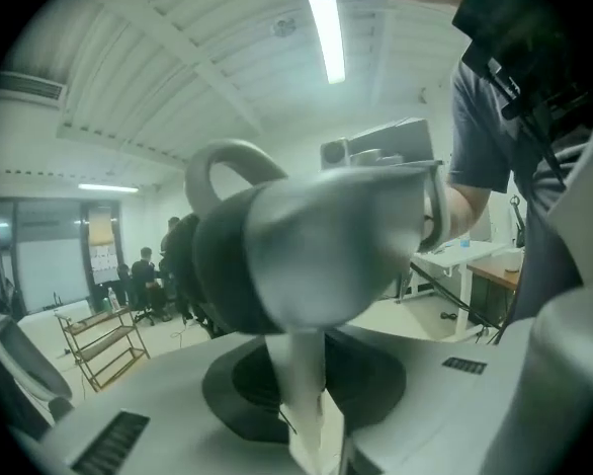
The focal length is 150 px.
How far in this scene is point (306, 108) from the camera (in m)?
1.933

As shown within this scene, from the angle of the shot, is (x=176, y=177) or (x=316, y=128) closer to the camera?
(x=316, y=128)

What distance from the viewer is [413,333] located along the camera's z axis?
105.2cm

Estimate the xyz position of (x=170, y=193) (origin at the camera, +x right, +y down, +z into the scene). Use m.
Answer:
(-2.861, -1.001, 2.855)

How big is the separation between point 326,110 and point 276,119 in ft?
2.577

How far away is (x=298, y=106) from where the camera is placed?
1885mm

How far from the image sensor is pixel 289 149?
6.801ft

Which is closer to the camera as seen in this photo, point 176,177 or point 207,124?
point 207,124

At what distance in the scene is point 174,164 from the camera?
2.380 meters

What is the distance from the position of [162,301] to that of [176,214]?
5.890 ft

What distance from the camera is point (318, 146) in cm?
196.1

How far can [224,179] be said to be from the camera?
240.7 centimetres

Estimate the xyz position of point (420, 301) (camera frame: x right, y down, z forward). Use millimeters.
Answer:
(1550, 796, 1502)

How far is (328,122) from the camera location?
1.909 metres

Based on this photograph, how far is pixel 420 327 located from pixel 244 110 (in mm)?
3199

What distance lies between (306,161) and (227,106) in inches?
54.22

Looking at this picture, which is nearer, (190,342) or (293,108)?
(190,342)

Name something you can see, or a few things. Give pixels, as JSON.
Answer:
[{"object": "white handle", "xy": [207, 171]}]
